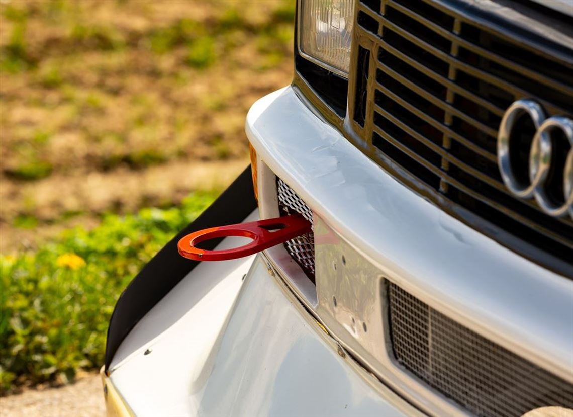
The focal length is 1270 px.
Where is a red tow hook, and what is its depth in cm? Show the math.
Pixel: (245, 230)
Edge pixels: (179, 250), (310, 224)
Size in the image = sqrt((310 - 179)**2 + (250 - 224)**2) = 134 px
Actual size ~ 16.1 cm
Depth = focal length * actual size / size in the image = 1270 * 16.1 / 134 = 152.6 cm
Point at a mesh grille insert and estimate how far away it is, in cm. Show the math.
Pixel: (303, 241)
Edge pixels: (280, 179), (312, 281)
Size in the image = sqrt((312 - 280)**2 + (281 - 179)**2) = 107 px
Actual size ~ 13.2 cm
Depth = focal length * actual size / size in the image = 1270 * 13.2 / 107 = 156.7 cm
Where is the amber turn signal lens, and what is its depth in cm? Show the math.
Pixel: (254, 169)
Edge pixels: (250, 143), (257, 200)
Size in the image = sqrt((257 - 250)**2 + (200 - 143)**2) = 57 px
Actual size ~ 7.3 cm
Depth = focal length * actual size / size in the image = 1270 * 7.3 / 57 = 162.6 cm
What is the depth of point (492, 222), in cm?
129.6
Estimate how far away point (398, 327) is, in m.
1.373
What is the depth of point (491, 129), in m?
1.260
